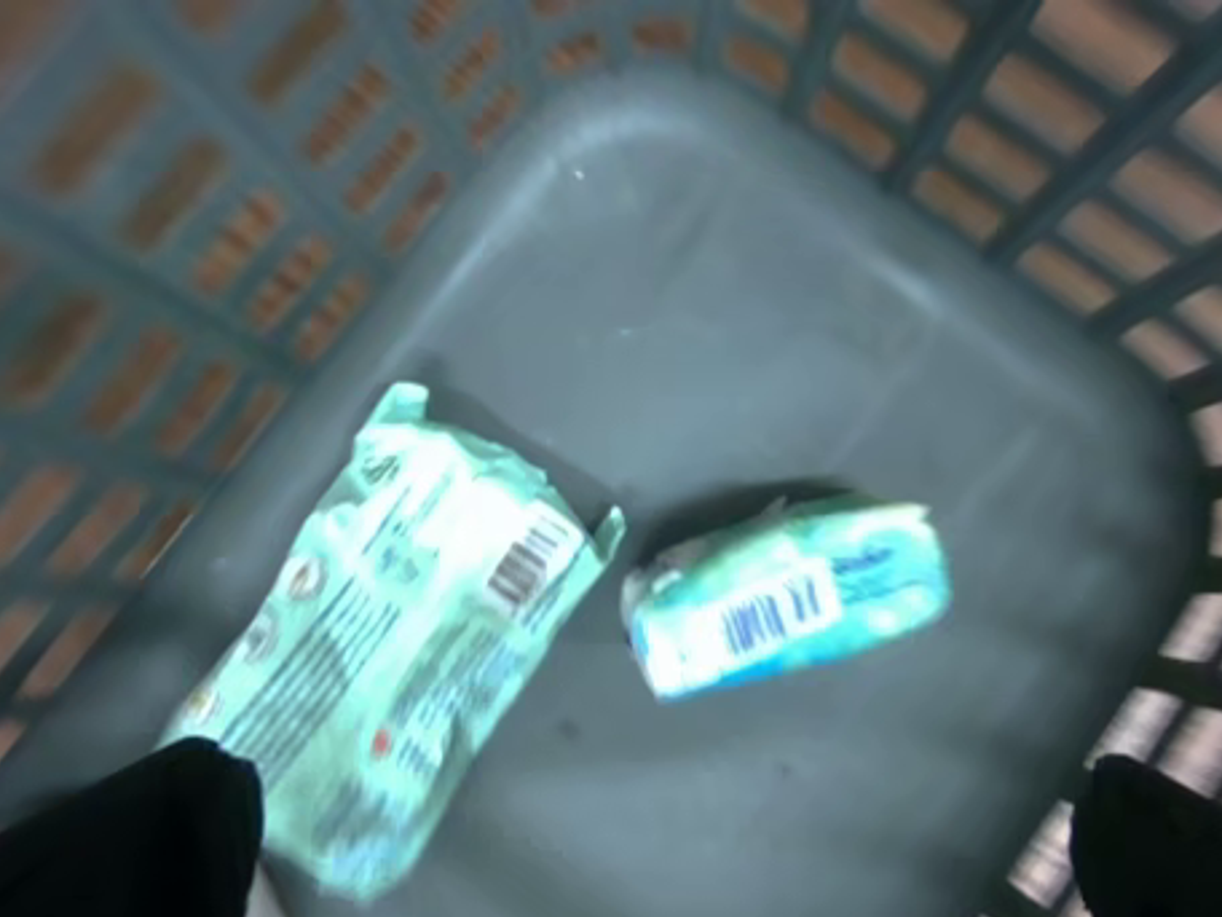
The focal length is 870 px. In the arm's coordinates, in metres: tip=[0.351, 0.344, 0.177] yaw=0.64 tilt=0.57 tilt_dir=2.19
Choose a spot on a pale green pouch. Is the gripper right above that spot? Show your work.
Pale green pouch: at (443, 564)
Where the gripper would land: (646, 684)
Gap right in the image ≈ -0.052 m
Gap up in the image ≈ 0.027 m
Image right, in the arm's axes = (cos(yaw), sin(yaw)) = (cos(0.64), sin(0.64)) = (0.802, 0.597)
Image up, in the arm's axes = (-sin(yaw), cos(yaw)) = (-0.597, 0.802)
Move = gap right × image right + gap up × image up = -0.052 × (0.802, 0.597) + 0.027 × (-0.597, 0.802) = (-0.058, -0.009) m
New position = tip + move = (0.351, 0.344) + (-0.058, -0.009) = (0.293, 0.335) m
Length of the move = √((-0.058)² + (-0.009)²) = 0.059 m
Lined up (within 0.02 m)? 0.059 ≥ 0.02, so no
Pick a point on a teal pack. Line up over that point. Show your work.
Teal pack: at (781, 593)
Where the gripper would land: (646, 684)
Gap right in the image ≈ 0.031 m
Gap up in the image ≈ 0.020 m
Image right, in the arm's axes = (cos(yaw), sin(yaw)) = (cos(0.64), sin(0.64)) = (0.802, 0.597)
Image up, in the arm's axes = (-sin(yaw), cos(yaw)) = (-0.597, 0.802)
Move = gap right × image right + gap up × image up = 0.031 × (0.802, 0.597) + 0.020 × (-0.597, 0.802) = (0.013, 0.035) m
New position = tip + move = (0.351, 0.344) + (0.013, 0.035) = (0.364, 0.379) m
Length of the move = √(0.013² + 0.035²) = 0.037 m
Lined up already (within 0.02 m)? 0.037 ≥ 0.02, so no
